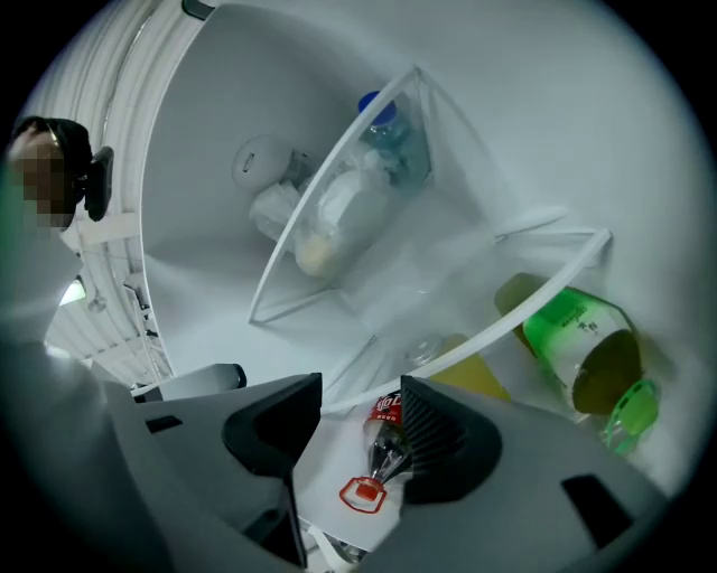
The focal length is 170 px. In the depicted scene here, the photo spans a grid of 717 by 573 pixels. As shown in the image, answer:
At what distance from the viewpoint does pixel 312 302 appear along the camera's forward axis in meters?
0.406

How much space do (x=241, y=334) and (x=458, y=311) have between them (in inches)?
17.70

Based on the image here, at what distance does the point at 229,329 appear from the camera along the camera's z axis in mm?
239

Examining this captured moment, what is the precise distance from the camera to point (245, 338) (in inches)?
9.87

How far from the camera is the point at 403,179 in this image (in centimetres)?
26.5

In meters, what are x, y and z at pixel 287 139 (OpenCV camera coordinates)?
(-0.133, -0.281, 0.241)

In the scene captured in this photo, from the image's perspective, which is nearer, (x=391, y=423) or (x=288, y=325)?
(x=391, y=423)

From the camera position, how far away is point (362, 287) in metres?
0.463

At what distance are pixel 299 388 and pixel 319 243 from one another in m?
0.268

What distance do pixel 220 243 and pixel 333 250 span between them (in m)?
0.267

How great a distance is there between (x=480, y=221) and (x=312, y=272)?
0.366m

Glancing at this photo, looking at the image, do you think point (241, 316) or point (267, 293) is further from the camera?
point (267, 293)

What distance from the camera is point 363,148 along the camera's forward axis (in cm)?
18.6

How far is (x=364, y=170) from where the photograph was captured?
0.196m

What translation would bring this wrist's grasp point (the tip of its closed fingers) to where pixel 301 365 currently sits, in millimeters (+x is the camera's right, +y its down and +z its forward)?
(-97, 88, 182)

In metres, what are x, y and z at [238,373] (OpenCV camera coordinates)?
(-0.093, 0.065, 0.107)

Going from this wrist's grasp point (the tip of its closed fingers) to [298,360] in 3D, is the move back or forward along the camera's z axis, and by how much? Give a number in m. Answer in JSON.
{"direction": "forward", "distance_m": 0.183}

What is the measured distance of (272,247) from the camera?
0.443 metres

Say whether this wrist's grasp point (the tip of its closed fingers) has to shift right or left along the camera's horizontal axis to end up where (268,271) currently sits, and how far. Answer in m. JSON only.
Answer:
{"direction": "left", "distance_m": 0.109}

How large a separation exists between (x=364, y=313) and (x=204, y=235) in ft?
1.433

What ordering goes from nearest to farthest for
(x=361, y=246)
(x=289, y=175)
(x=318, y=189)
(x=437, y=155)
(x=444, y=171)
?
(x=318, y=189) < (x=437, y=155) < (x=444, y=171) < (x=289, y=175) < (x=361, y=246)

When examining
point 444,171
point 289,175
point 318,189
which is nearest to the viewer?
point 318,189

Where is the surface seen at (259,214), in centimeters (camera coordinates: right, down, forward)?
(-19.2, -14.6, 28.6)

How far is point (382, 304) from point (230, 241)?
412mm

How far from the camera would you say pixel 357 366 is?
14.52 inches

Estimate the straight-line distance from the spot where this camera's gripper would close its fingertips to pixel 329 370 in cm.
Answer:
24.4

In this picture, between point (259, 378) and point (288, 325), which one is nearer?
point (259, 378)
